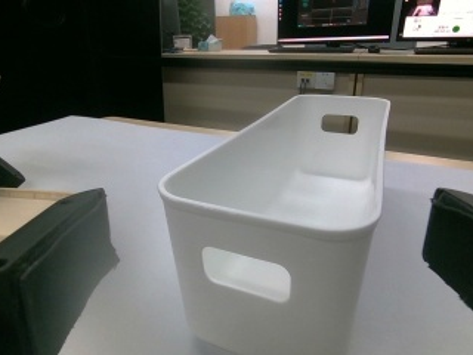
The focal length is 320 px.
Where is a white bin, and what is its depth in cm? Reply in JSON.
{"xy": [274, 200], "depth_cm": 32.3}
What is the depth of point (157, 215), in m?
0.32
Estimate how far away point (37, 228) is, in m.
0.07
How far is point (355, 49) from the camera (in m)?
1.59
